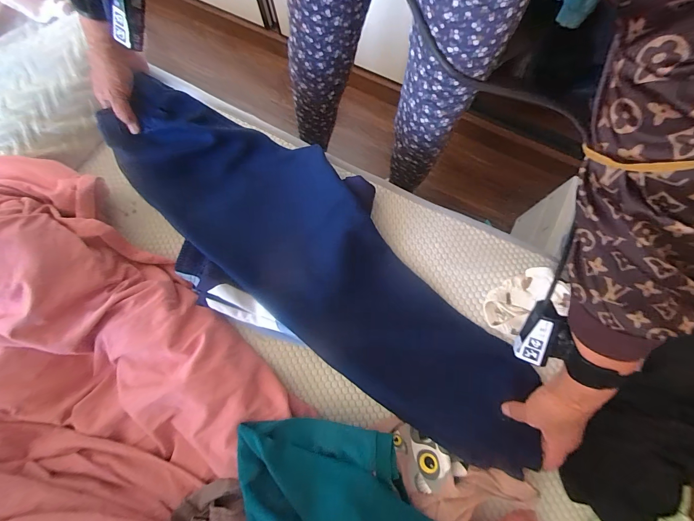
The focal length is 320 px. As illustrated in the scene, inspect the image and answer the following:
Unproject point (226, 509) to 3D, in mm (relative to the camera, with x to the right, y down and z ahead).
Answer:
(-160, 329, 424)

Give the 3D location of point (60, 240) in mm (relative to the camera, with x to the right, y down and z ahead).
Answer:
(-393, -29, 443)

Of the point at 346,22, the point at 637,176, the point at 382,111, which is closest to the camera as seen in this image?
the point at 637,176

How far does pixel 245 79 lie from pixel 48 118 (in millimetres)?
865

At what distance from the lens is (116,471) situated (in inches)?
17.32

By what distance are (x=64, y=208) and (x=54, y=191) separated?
31mm

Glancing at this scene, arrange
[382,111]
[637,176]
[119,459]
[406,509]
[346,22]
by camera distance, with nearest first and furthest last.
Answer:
[637,176] < [406,509] < [119,459] < [346,22] < [382,111]

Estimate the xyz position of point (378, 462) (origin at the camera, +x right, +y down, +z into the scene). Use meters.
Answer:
(0.041, 0.259, 0.410)

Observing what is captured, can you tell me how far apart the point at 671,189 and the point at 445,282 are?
37.1cm

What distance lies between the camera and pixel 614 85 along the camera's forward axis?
6.38 inches

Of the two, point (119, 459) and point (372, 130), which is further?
point (372, 130)

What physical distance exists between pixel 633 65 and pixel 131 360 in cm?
59.1

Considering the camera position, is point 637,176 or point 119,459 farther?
point 119,459

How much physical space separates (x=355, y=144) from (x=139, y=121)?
82.9 centimetres

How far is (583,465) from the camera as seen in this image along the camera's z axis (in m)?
0.434

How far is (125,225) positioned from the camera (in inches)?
22.30

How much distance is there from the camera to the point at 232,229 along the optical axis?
20.90 inches

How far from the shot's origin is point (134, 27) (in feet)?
1.318

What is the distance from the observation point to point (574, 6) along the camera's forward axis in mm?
742

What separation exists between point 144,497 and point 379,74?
3.997 feet

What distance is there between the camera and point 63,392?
0.465 meters

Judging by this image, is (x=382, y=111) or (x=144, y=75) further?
(x=382, y=111)

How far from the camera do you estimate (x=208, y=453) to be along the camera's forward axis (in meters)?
0.440
